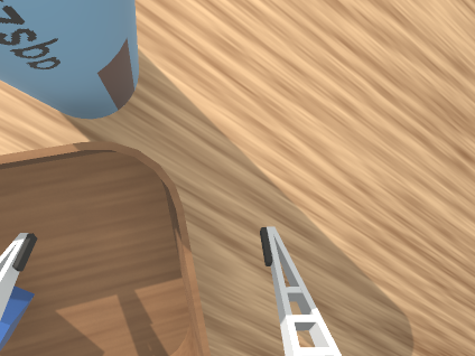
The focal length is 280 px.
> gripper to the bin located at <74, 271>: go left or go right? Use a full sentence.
Compared with the jaws, the bin is off to the left.
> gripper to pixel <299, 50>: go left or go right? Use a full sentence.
Compared with the jaws, pixel <299, 50> is off to the right.
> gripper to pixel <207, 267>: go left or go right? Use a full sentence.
Compared with the jaws, pixel <207, 267> is off to the right.
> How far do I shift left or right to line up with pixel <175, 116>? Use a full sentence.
The left-right offset of pixel <175, 116> with respect to the end effector is 0.009 metres right.
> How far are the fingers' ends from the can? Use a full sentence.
The can is located 0.083 metres from the end effector's fingertips.
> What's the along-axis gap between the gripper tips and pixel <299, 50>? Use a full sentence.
The gripper's remaining advance to be level with pixel <299, 50> is 0.108 metres.
